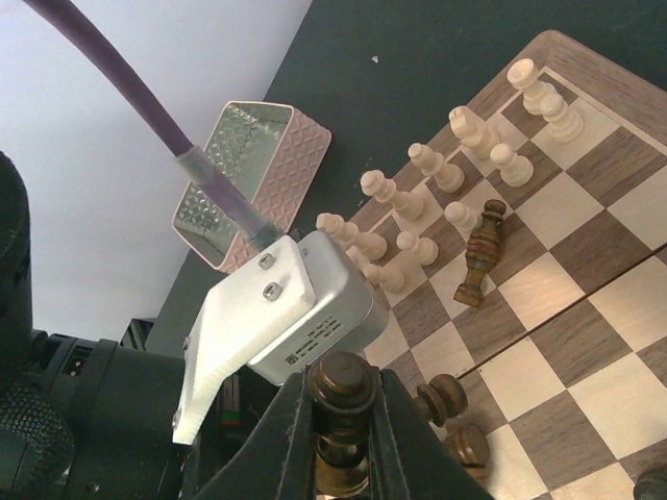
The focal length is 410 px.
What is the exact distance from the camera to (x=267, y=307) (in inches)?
4.74

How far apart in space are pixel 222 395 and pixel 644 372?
162mm

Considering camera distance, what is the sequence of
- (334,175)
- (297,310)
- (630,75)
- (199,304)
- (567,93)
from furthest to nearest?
(199,304) → (334,175) → (567,93) → (630,75) → (297,310)

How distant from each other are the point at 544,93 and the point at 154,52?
0.495 metres

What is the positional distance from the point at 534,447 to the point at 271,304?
14.1 cm

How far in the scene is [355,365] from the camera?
0.083 metres

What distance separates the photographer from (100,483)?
0.128m

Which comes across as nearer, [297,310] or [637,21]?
[297,310]

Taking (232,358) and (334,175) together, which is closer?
(232,358)

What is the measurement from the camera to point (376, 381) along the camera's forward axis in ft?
0.268

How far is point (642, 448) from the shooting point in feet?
0.501

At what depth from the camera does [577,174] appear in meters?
0.200

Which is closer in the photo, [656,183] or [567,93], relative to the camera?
[656,183]

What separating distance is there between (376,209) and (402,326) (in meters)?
0.090

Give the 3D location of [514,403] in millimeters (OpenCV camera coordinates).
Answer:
(86, 71, 188)

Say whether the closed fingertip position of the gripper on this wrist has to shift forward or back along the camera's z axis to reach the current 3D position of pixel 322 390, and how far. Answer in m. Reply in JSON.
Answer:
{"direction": "back", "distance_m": 0.017}

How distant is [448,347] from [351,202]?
0.553 feet

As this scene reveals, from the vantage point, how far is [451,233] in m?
0.242

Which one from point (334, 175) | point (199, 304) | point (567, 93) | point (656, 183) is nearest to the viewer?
point (656, 183)

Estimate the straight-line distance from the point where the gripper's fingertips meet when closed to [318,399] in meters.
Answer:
0.019

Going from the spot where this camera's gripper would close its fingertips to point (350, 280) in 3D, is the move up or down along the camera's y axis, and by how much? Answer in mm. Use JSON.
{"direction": "up", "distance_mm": 25}

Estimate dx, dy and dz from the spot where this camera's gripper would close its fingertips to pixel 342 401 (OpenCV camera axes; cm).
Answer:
(0.0, -0.5, -1.8)

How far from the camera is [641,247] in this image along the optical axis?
0.172 meters

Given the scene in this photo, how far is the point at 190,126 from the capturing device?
58.2cm

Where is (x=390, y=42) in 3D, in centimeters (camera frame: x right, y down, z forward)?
(5.8, -19.9, 38.5)

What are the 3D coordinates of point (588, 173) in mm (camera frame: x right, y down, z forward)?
(126, -38, 197)

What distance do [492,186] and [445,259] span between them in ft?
0.161
